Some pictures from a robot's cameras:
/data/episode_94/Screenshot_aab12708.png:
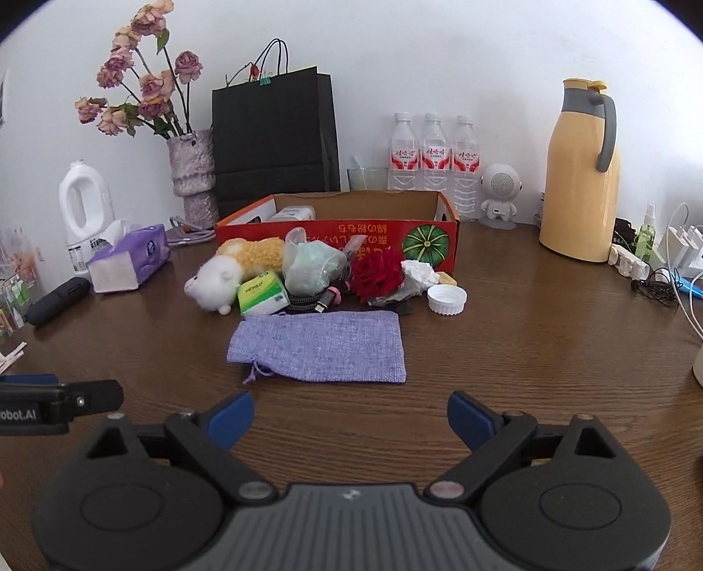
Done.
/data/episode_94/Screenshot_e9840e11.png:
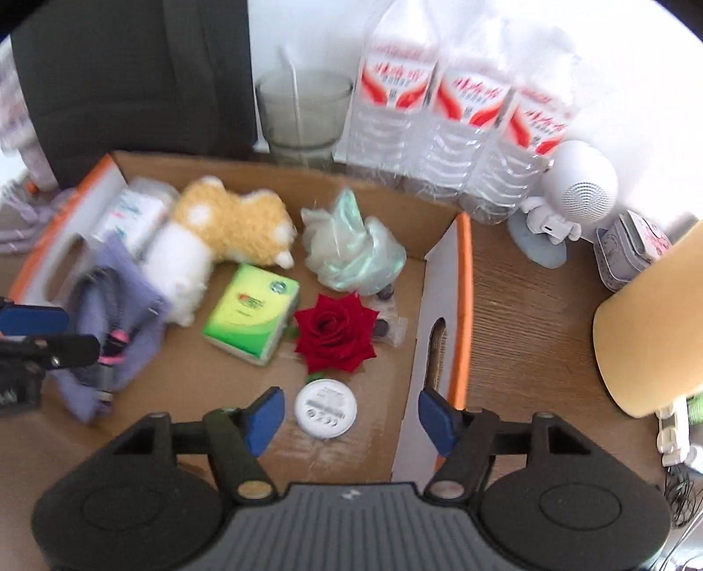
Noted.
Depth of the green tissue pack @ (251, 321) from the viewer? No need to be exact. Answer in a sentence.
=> From the viewpoint of this photo, the green tissue pack @ (251, 321) is 220 millimetres away.
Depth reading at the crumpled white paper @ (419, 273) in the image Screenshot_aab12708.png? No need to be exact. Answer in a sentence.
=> Looking through the camera, the crumpled white paper @ (419, 273) in the image Screenshot_aab12708.png is about 321 millimetres away.
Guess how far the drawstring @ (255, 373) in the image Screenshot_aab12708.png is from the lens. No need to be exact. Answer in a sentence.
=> The distance between the lens and the drawstring @ (255, 373) in the image Screenshot_aab12708.png is 245 millimetres.
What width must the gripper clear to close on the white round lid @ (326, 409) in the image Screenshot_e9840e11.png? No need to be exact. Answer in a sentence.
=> Width-wise, the white round lid @ (326, 409) in the image Screenshot_e9840e11.png comes in at 42 millimetres.
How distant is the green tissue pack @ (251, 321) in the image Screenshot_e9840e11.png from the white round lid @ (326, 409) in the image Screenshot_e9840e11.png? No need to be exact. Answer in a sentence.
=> The direct distance between the white round lid @ (326, 409) in the image Screenshot_e9840e11.png and the green tissue pack @ (251, 321) in the image Screenshot_e9840e11.png works out to 79 millimetres.
